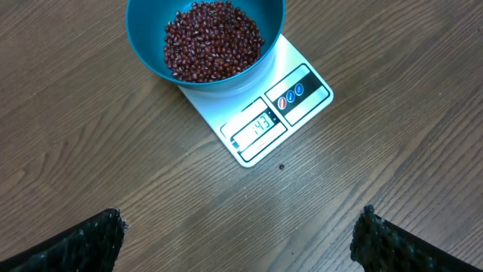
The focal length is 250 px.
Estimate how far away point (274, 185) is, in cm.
31.0
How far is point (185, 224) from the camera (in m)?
0.307
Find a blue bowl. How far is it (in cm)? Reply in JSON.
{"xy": [149, 13], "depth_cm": 28.1}
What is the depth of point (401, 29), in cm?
34.3
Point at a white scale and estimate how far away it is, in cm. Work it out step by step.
Pixel: (253, 113)
Edge pixels: (212, 129), (302, 56)
Apparent size = sqrt((302 - 212)**2 + (129 - 56)**2) = 116 px
True size ~ 15.0 cm
Depth = focal length * true size / apparent size = 250 * 15.0 / 116 = 32.3 cm
